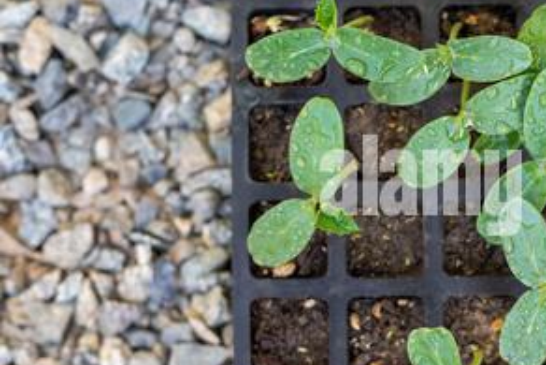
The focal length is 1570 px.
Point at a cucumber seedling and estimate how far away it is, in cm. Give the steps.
Location: (311, 180)
Opposite edges: (279, 264), (335, 105)
Size in the image = √((335 - 279)² + (264 - 105)²) = 169 px
Actual size ≈ 7.3 cm
Distance = focal length · actual size / size in the image = 1570 · 7.3 / 169 = 67.8 cm
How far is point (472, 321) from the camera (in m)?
0.748
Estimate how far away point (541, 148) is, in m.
0.678
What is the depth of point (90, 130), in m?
0.813
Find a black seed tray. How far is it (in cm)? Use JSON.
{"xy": [432, 227], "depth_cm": 73.5}
